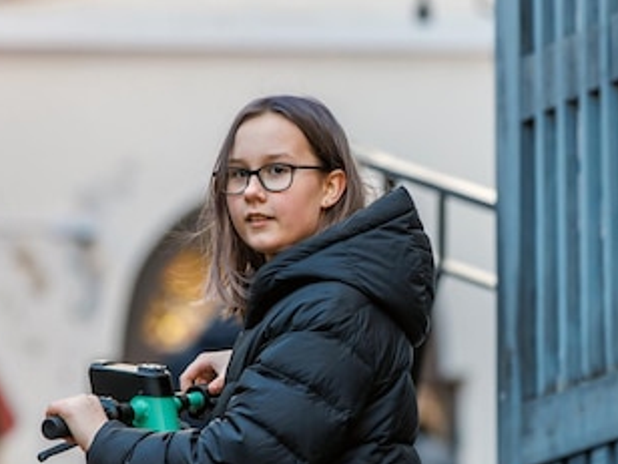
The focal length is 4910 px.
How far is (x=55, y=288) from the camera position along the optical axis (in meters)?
35.7

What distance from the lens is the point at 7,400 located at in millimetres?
34735

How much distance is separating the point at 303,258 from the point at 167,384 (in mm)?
325

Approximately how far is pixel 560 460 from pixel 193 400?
2344 millimetres

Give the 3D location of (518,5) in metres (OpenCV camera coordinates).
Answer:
(0.45, -0.48, 10.48)

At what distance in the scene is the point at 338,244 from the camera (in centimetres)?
756

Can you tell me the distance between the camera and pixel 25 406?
3506 cm

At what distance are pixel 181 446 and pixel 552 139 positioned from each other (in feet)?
10.0

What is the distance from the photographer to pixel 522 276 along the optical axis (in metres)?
10.3

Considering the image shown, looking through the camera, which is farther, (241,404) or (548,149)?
(548,149)

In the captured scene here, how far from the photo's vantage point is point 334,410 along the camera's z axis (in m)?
7.39

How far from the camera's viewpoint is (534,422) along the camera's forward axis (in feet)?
33.3

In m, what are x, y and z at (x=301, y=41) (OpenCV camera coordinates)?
(-0.05, -1.39, 35.73)

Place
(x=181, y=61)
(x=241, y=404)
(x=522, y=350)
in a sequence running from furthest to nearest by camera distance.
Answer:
(x=181, y=61)
(x=522, y=350)
(x=241, y=404)

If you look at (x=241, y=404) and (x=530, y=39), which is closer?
(x=241, y=404)

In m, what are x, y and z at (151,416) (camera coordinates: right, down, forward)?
(-0.24, 0.29, 7.63)

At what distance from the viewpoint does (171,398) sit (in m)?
7.69

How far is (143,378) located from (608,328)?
96.4 inches

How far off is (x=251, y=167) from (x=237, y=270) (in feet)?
0.83

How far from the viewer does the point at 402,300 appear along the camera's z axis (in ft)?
24.9

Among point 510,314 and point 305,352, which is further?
point 510,314

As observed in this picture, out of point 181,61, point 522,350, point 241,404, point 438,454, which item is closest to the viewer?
point 241,404

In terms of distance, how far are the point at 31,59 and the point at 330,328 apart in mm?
28566
